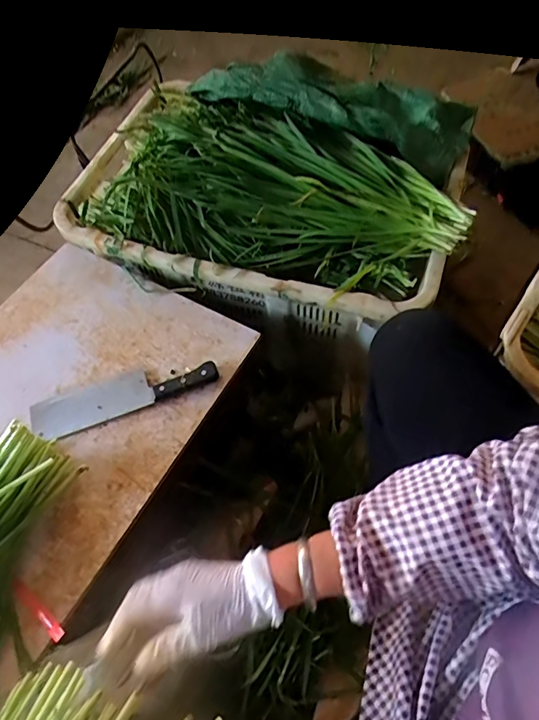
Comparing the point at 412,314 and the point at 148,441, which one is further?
the point at 148,441

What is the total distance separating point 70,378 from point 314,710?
594 millimetres

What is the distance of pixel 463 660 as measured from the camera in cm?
40.2

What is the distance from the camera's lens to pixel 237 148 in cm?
72.8

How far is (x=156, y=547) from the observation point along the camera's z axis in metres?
0.683

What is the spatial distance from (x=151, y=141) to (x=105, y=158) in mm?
121

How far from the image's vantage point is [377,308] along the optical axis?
687mm

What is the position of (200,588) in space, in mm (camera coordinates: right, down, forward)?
(-59, 193, 400)

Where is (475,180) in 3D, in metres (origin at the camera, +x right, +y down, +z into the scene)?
(0.441, -0.385, 1.011)

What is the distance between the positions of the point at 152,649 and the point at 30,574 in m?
0.273

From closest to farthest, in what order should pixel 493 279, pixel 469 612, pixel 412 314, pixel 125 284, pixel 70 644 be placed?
1. pixel 469 612
2. pixel 412 314
3. pixel 70 644
4. pixel 125 284
5. pixel 493 279

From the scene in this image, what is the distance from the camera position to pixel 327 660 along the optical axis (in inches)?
28.15

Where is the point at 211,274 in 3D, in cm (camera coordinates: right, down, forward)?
(-8.9, -12.9, 71.6)

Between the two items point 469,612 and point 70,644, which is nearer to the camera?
point 469,612

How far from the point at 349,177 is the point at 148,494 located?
20.94 inches

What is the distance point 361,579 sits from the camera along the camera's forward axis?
1.242 ft

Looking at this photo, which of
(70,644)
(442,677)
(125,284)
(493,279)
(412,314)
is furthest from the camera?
(493,279)

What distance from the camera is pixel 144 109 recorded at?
0.878 metres

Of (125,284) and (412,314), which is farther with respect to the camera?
(125,284)

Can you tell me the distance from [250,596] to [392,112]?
70.7 centimetres

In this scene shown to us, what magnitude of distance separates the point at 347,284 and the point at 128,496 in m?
0.440

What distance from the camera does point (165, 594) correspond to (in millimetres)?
398

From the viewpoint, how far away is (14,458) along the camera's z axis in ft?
1.900
